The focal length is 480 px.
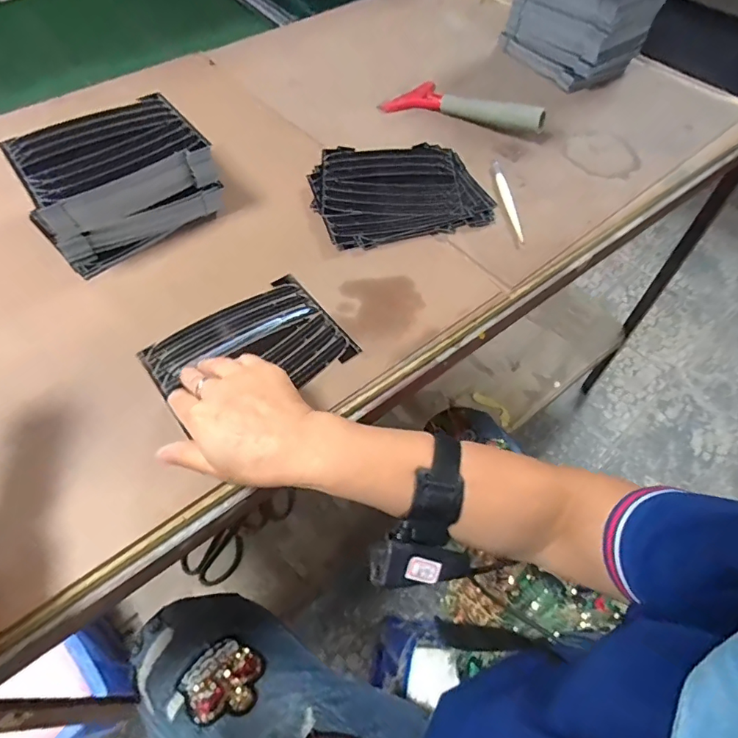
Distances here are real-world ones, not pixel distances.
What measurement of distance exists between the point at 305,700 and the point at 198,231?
1.618ft

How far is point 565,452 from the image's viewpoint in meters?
1.159

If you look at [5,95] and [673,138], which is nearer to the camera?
[673,138]

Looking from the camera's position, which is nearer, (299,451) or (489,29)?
(299,451)

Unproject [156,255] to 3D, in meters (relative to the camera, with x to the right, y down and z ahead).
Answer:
(-0.219, -0.118, 0.495)

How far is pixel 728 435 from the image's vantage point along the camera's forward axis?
113.9cm

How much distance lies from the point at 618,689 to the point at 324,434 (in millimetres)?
215

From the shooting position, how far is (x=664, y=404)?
120.0 cm

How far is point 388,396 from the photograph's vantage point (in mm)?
425

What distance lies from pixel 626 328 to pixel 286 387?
3.091 ft

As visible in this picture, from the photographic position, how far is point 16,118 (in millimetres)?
625

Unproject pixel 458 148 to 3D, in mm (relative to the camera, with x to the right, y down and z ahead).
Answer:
(113, -277, 589)

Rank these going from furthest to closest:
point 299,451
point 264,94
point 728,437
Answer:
point 728,437, point 264,94, point 299,451

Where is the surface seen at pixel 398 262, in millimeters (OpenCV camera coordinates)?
(30, -109, 485)

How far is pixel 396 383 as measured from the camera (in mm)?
428

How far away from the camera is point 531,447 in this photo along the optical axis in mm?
1178

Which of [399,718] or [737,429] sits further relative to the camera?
[737,429]

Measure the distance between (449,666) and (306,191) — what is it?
1.817ft

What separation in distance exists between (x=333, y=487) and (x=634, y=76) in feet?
2.392

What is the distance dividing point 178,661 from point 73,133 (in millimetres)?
535

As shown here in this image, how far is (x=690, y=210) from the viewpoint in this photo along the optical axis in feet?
4.186

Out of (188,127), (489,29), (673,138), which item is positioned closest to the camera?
(188,127)

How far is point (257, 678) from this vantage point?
49.9 centimetres
